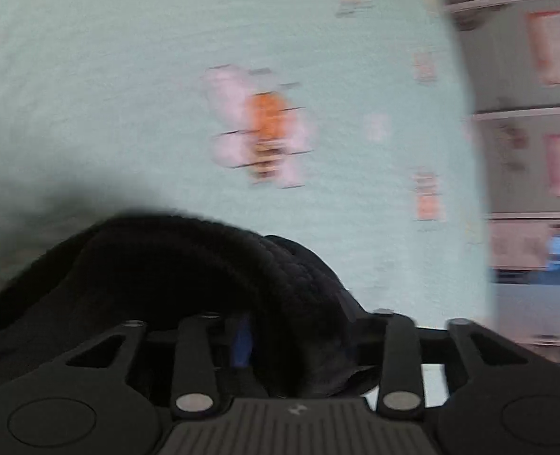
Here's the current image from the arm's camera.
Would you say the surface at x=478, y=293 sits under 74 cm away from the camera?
nope
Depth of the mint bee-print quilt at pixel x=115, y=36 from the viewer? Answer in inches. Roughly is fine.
Depth: 9 in.
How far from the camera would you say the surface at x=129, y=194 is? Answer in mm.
I'd say 246 mm.
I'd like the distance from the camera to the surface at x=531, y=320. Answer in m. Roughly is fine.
2.20 m from the camera.
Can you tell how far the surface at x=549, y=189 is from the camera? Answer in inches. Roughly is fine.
Its depth is about 65 in.
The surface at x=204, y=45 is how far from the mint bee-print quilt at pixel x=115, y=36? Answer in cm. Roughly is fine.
Looks like 9 cm.
